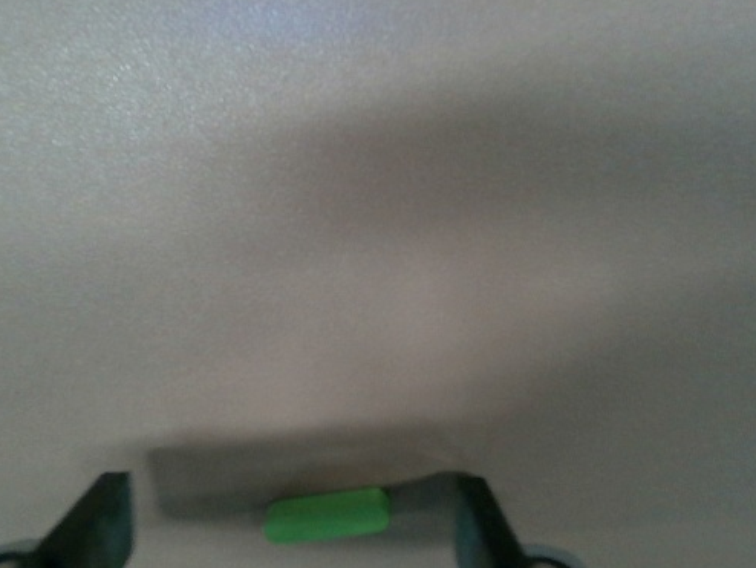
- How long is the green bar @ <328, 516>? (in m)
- 0.03 m
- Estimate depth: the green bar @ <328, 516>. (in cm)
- 15 cm
